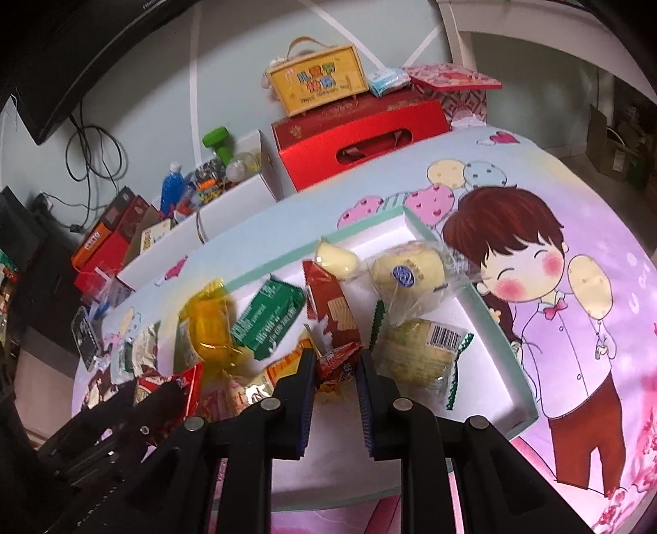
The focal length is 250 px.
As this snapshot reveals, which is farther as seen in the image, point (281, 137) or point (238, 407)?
point (281, 137)

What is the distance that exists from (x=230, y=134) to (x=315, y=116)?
0.260 metres

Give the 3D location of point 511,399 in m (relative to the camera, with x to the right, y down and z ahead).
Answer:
(0.134, 0.082, 0.142)

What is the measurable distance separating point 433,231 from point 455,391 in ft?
0.545

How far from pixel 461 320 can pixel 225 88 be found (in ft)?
2.318

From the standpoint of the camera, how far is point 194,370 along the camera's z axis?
0.462 feet

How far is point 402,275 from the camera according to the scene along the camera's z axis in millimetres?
159

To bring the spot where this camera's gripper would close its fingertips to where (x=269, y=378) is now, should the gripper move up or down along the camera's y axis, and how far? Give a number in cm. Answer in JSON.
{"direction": "down", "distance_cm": 2.9}

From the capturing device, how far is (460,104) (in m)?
0.421

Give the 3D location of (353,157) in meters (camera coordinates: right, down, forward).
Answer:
(0.037, -0.240, 0.413)

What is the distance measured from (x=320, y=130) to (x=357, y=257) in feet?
1.009

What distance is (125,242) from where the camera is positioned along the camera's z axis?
485mm

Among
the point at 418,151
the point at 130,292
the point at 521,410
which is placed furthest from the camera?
the point at 130,292

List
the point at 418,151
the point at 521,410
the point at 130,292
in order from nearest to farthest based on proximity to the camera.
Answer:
1. the point at 521,410
2. the point at 418,151
3. the point at 130,292

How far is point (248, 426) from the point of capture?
63 mm

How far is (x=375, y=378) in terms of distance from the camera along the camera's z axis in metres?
0.092

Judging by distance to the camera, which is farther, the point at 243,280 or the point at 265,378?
the point at 243,280

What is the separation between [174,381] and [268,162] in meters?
0.507

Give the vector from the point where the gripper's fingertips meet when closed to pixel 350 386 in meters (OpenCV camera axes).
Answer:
(0.012, 0.036, 0.051)

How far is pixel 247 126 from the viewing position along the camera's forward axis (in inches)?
21.58

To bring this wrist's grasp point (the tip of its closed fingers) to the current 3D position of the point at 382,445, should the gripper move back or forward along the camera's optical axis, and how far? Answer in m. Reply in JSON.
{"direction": "back", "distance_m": 0.067}

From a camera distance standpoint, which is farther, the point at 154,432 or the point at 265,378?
the point at 265,378

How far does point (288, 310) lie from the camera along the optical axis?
232 mm

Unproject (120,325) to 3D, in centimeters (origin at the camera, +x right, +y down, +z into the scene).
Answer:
(-43.5, 7.2, 37.8)

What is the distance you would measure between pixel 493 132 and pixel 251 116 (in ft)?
1.876

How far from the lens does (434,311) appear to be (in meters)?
0.205

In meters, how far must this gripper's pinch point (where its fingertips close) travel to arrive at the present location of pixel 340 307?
0.062
